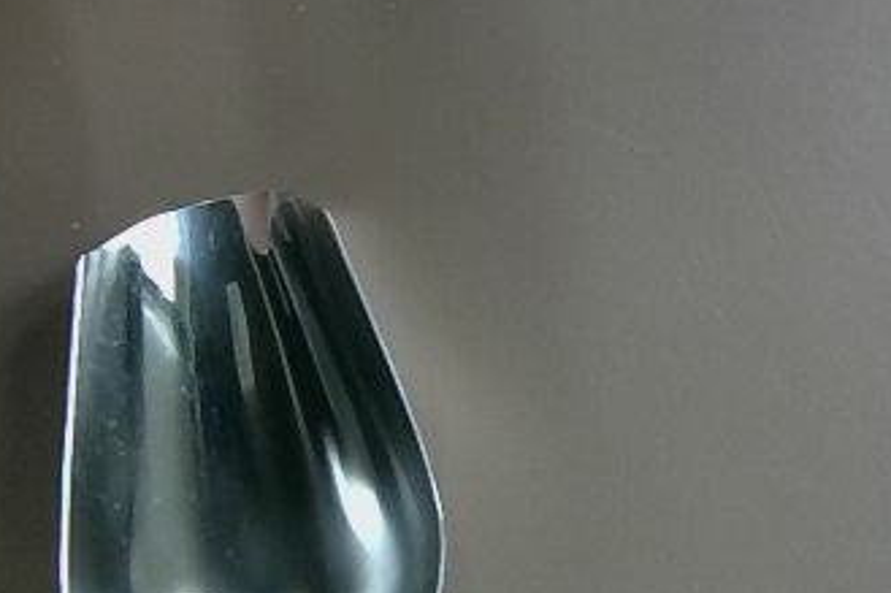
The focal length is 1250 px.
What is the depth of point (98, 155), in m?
0.358
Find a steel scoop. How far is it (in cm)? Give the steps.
Location: (245, 502)
Endpoints: (60, 552), (445, 552)
Size in pixels = 445 − 60 = 385 px
Actual size ≈ 9.9 cm
Distance from the camera = focal length × actual size ÷ size in pixels = 1250 × 9.9 ÷ 385 = 32.1 cm
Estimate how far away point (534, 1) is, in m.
0.359
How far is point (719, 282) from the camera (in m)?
0.356
